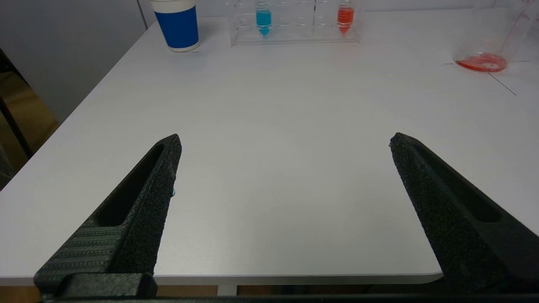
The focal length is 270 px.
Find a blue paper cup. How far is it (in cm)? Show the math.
Location: (184, 38)
Edges: (160, 26), (196, 23)
Apparent span = √((196 - 160)² + (26 - 23)²) = 36 px
True span ≈ 6.3 cm
Depth = focal length × true span / apparent span = 270 × 6.3 / 36 = 47.2 cm
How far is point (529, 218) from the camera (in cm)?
22.9
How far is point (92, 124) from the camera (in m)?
0.35
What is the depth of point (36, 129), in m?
1.59
